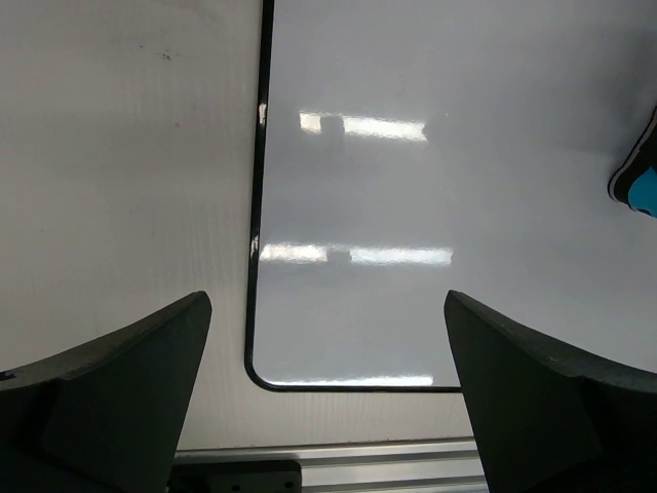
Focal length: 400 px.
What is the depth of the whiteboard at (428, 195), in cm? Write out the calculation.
Real size ≈ 22.3 cm
Edge pixels: (254, 195), (607, 195)
Size in pixels = 607 - 254 = 353 px
Depth = focal length · real size / size in pixels = 400 · 22.3 / 353 = 25.3 cm
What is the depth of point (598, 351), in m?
0.30
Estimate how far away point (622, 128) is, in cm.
24.2
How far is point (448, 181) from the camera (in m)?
0.24
